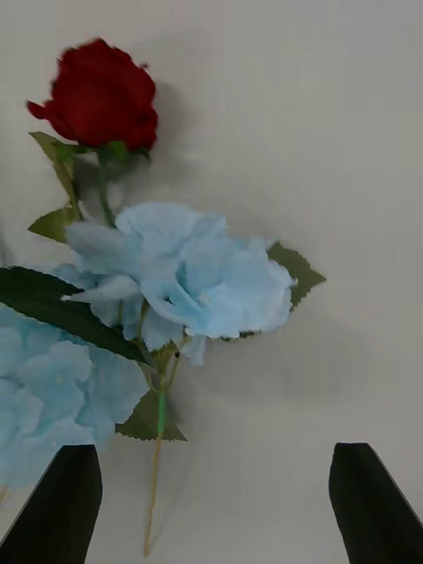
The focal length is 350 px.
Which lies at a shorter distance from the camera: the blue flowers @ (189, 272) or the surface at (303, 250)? The blue flowers @ (189, 272).
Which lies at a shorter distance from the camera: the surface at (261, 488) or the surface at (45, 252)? The surface at (261, 488).
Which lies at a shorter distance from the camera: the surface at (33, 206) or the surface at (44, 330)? The surface at (44, 330).
